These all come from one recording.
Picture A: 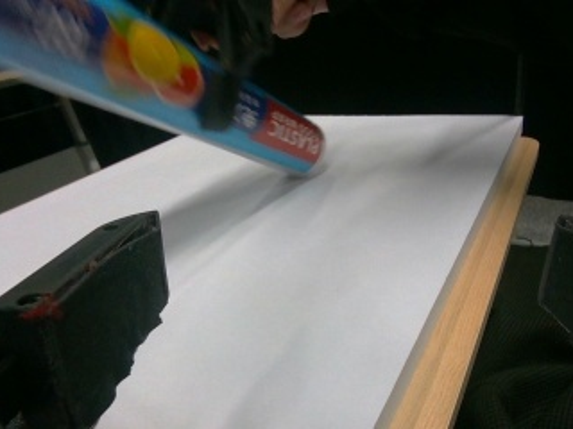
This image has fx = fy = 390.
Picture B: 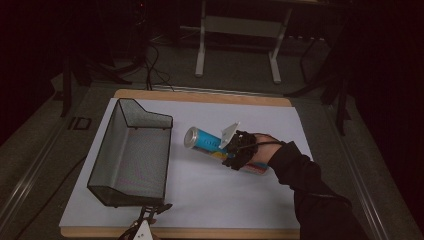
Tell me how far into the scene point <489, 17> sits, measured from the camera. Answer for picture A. ~31.9 cm.
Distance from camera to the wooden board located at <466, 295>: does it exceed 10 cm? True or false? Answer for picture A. True.
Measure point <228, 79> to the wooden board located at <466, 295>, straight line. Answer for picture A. ~21.0 cm.
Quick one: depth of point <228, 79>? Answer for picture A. ~26.4 cm.
